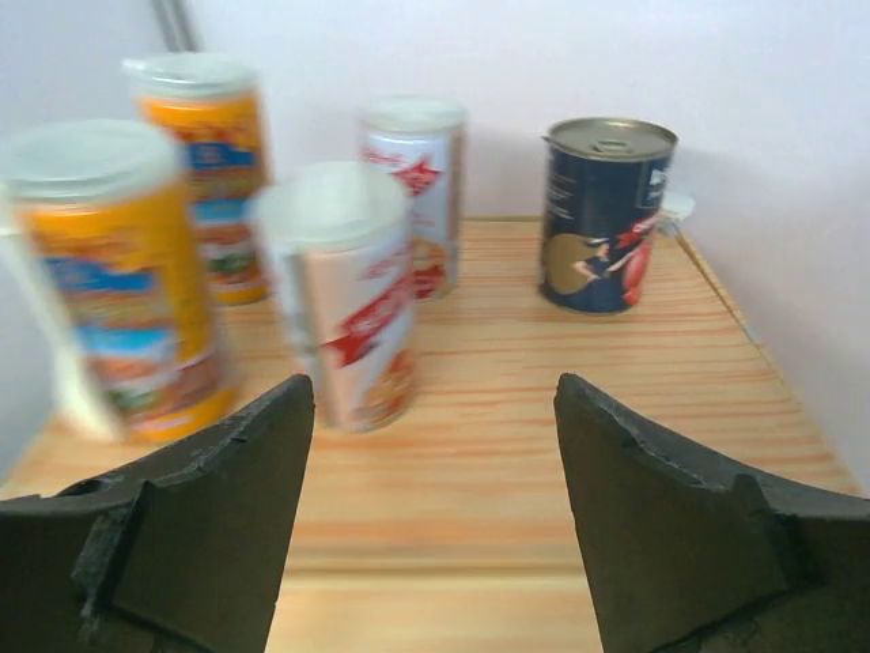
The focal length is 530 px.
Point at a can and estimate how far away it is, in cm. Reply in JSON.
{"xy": [608, 162], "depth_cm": 29.2}
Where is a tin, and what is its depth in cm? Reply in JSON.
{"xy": [98, 189], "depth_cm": 18.9}
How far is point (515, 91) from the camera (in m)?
0.474
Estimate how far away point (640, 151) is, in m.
0.296
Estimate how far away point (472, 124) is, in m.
0.516
